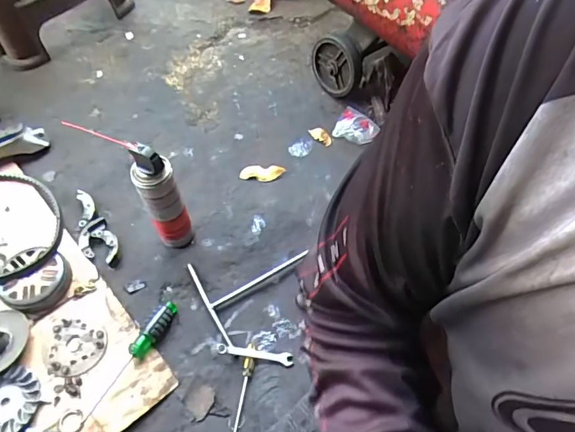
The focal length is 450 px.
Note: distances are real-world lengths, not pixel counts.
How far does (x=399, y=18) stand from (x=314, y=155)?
322 millimetres

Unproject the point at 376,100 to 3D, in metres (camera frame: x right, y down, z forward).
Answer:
(0.206, -0.266, 1.044)

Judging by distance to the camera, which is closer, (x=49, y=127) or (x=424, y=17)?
(x=424, y=17)

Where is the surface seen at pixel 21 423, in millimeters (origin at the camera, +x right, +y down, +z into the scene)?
(-408, 319, 692)

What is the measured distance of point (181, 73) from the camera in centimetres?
111.4

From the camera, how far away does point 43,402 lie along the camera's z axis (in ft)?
2.34

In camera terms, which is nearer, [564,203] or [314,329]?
[564,203]

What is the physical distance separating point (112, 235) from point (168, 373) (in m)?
0.29

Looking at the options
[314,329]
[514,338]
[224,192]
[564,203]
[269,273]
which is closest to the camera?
[564,203]

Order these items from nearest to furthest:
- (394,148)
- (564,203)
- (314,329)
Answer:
(564,203) → (394,148) → (314,329)

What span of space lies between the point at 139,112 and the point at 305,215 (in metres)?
0.46

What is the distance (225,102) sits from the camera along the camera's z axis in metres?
1.07

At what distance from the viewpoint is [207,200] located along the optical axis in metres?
0.94

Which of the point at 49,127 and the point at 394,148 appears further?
the point at 49,127

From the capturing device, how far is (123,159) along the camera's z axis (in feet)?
3.15

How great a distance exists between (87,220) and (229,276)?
0.31 meters

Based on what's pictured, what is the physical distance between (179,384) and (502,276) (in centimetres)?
66.5

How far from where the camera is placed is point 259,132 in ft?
3.40

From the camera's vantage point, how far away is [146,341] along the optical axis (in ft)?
2.49

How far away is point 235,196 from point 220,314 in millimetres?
258

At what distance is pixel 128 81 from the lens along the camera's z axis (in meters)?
1.11

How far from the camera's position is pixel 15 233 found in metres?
0.87

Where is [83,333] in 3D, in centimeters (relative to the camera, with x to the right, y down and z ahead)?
(-35.1, 20.2, 77.6)
